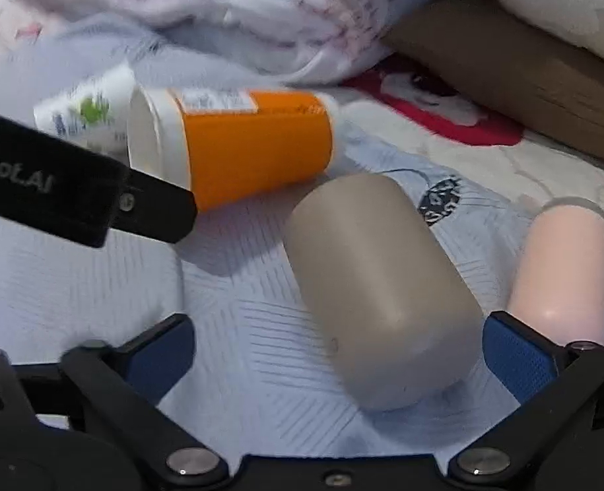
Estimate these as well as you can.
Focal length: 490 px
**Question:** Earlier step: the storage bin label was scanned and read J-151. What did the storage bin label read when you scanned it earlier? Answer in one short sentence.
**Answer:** The storage bin label read J-151.

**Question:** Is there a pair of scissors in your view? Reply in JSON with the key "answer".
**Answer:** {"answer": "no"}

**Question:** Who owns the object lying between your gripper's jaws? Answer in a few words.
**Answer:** Can't tell from a photo.

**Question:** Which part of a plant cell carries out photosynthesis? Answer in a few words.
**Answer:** The chloroplast.

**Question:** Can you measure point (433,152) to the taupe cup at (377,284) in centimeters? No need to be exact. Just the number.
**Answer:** 25

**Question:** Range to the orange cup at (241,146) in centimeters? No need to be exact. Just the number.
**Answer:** 29

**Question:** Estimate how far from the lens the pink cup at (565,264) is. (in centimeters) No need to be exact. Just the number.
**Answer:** 25

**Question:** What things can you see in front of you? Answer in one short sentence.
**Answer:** I can see several cup-like objects lying on patterned bedding, with more fabric behind them and my black gripper in front.

